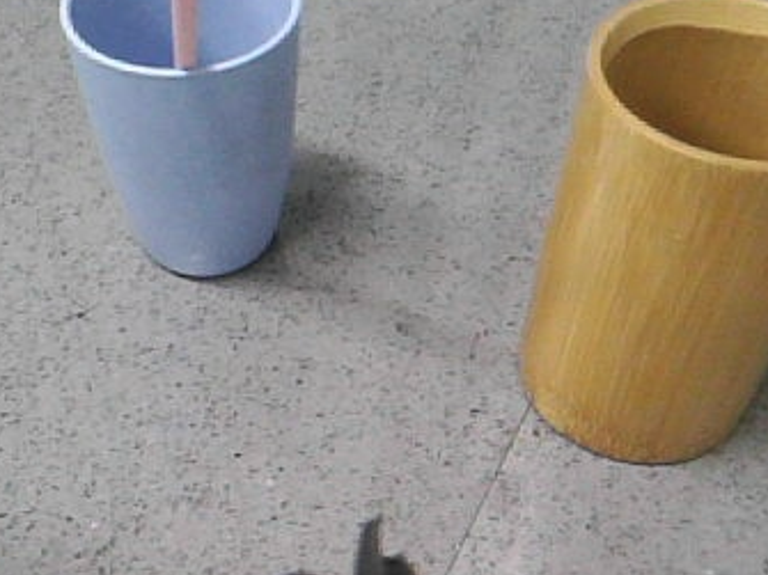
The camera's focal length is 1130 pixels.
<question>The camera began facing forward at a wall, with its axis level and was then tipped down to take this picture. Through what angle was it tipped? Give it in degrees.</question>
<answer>Approx. 47°</answer>
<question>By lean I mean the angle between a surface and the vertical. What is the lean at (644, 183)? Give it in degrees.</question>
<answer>Approx. 1°</answer>
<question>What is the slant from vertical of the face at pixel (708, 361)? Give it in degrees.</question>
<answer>Approx. 1°</answer>
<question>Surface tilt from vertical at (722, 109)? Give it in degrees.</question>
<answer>Approx. 0°</answer>
